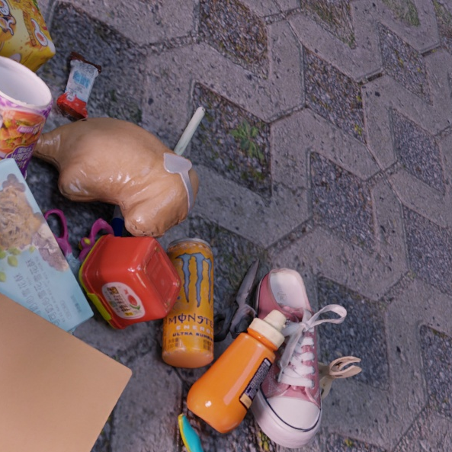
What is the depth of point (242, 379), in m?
0.747
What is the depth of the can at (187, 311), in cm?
81.2
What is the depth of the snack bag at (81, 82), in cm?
86.4
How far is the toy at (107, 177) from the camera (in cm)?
79.9
